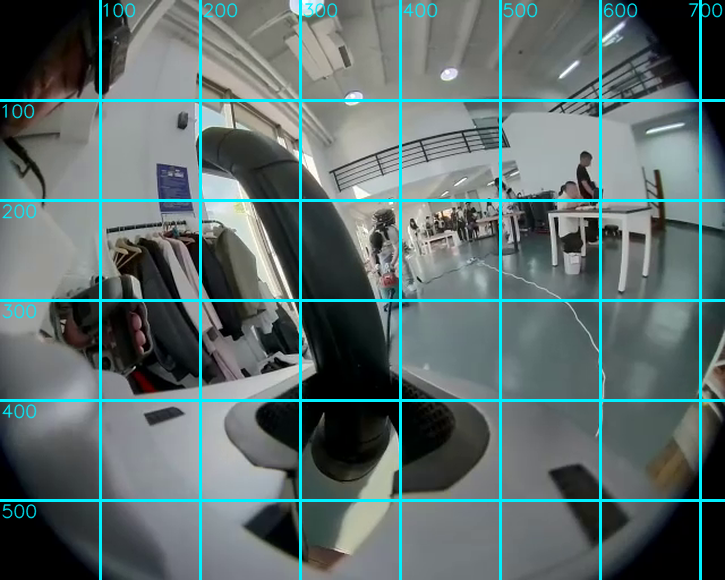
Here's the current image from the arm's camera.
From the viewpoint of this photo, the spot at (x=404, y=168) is 4.6 metres away.
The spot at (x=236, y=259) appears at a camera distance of 1.0 metres.
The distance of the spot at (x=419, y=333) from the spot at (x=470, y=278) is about 1.5 metres.
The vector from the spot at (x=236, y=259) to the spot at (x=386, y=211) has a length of 2.1 metres.
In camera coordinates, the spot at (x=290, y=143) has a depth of 3.5 metres.
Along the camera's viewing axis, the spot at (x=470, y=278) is 2.3 metres out.
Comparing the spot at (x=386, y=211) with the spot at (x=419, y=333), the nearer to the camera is the spot at (x=419, y=333).
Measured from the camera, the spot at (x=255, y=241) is 2.1 metres away.
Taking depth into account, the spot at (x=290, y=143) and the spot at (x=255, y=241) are 3.5 metres apart.
